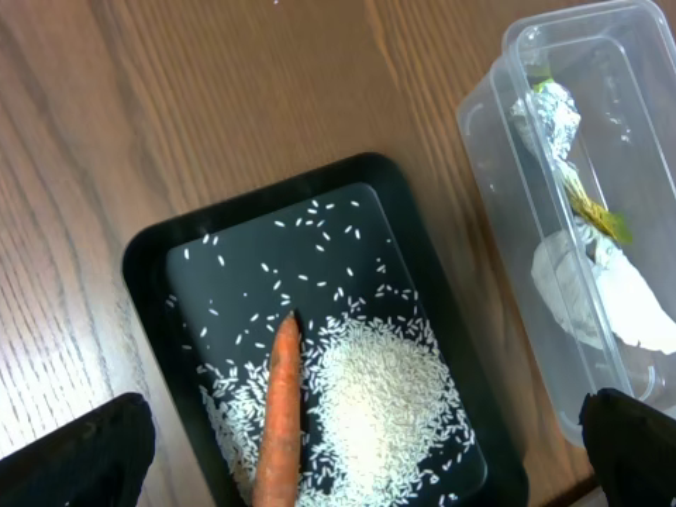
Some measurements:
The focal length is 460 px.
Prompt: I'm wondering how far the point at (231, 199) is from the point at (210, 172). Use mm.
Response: Somewhere around 38 mm.

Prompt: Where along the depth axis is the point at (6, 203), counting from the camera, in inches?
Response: The depth is 11.6 in.

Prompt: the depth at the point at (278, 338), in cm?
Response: 30.7 cm or so.

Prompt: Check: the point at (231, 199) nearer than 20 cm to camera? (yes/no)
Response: no

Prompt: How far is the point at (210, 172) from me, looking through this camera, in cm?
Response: The depth is 31.9 cm.

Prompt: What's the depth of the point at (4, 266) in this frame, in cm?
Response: It's 29.0 cm away.

